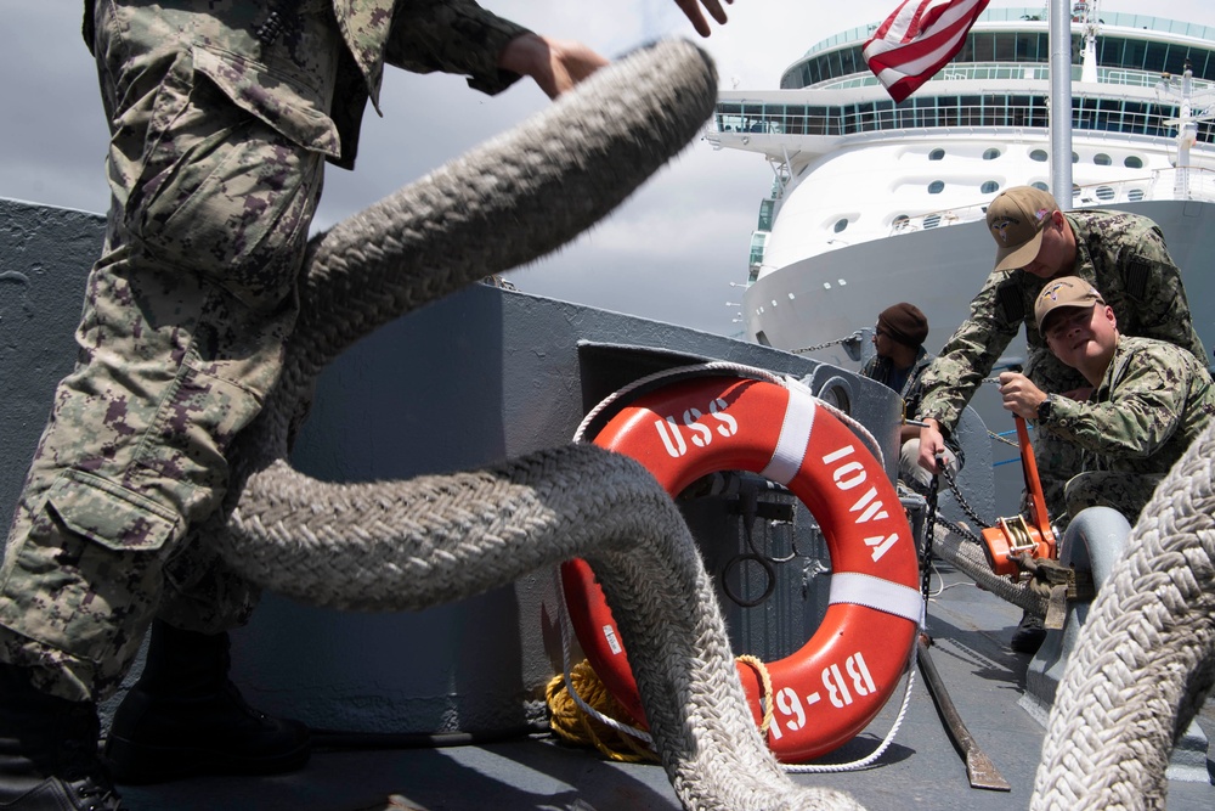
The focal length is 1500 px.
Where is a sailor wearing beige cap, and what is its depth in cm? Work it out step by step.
Position in the image: (1013, 300)
Edge pixels: (921, 463), (1137, 215)
Apparent size = √((1137 − 921)² + (463 − 215)²) = 329 px
Actual size ≈ 87.8 cm
Depth = focal length × actual size ÷ apparent size = 1500 × 87.8 ÷ 329 = 400.3 cm
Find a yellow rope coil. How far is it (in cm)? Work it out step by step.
Position in the image: (612, 710)
Edge pixels: (549, 717), (770, 700)
Apparent size = √((770 − 549)² + (717 − 700)²) = 222 px
Actual size ≈ 41.8 cm
Depth = focal length × actual size ÷ apparent size = 1500 × 41.8 ÷ 222 = 282.4 cm
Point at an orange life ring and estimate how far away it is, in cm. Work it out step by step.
Position in the image: (842, 516)
Edge pixels: (689, 381), (868, 724)
Apparent size = √((868 − 689)² + (724 − 381)²) = 387 px
Actual size ≈ 75.6 cm
Depth = focal length × actual size ÷ apparent size = 1500 × 75.6 ÷ 387 = 293.0 cm
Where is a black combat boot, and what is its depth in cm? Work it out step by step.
Position in the image: (196, 717)
Edge pixels: (128, 696), (308, 754)
Apparent size = √((308 − 128)² + (754 − 696)²) = 189 px
Actual size ≈ 30.1 cm
Depth = focal length × actual size ÷ apparent size = 1500 × 30.1 ÷ 189 = 238.9 cm
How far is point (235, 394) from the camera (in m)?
1.984
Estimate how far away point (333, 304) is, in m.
2.087
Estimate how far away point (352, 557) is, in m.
1.969
